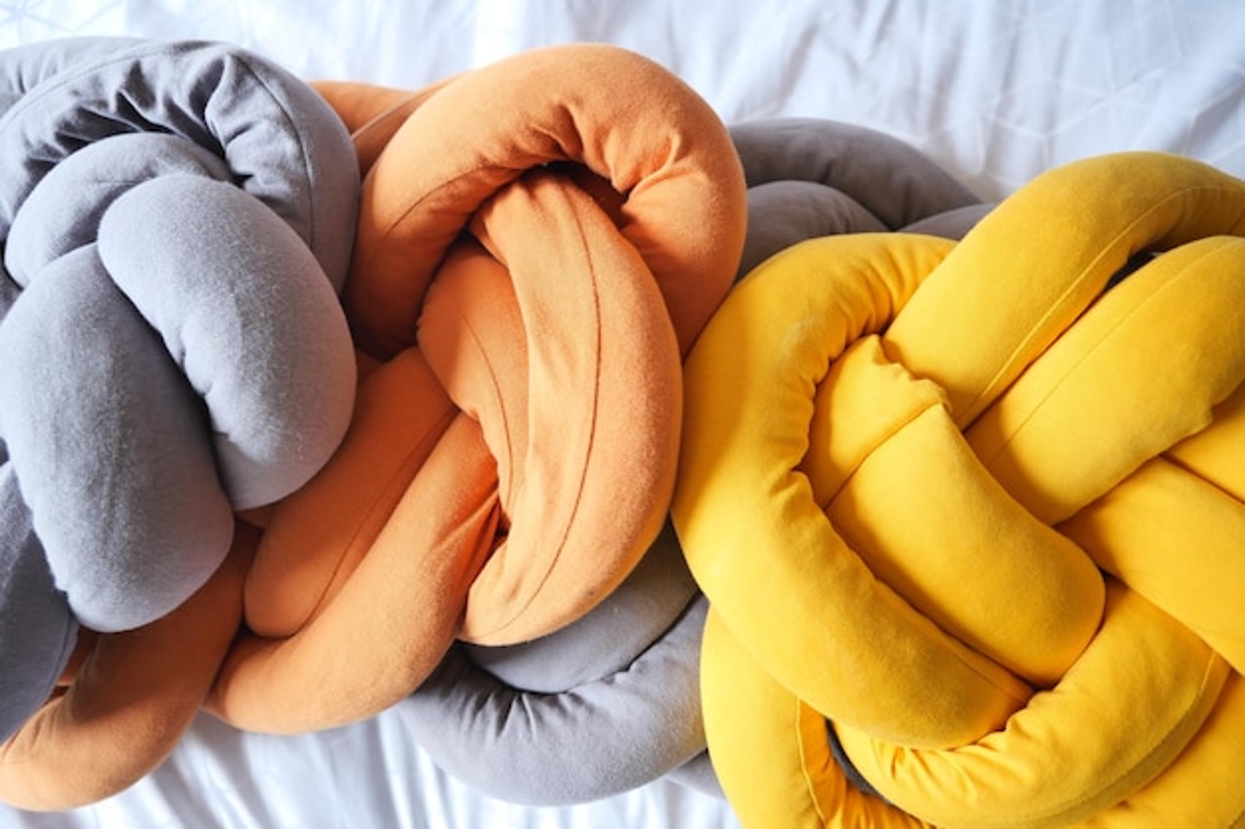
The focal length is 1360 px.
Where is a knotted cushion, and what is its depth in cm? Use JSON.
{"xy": [492, 374], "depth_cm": 47.6}
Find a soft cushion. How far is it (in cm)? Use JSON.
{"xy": [657, 615], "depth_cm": 51.6}
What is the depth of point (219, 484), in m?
0.458
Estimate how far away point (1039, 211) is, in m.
0.463
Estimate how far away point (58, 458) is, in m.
0.423
